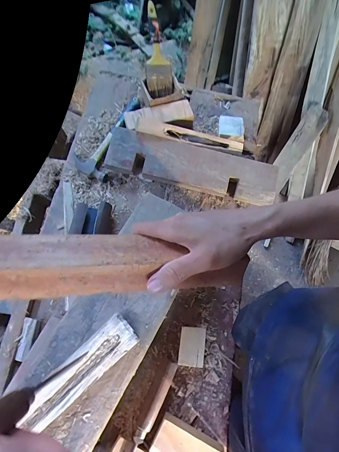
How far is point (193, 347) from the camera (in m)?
0.548
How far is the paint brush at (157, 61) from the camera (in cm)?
69.7
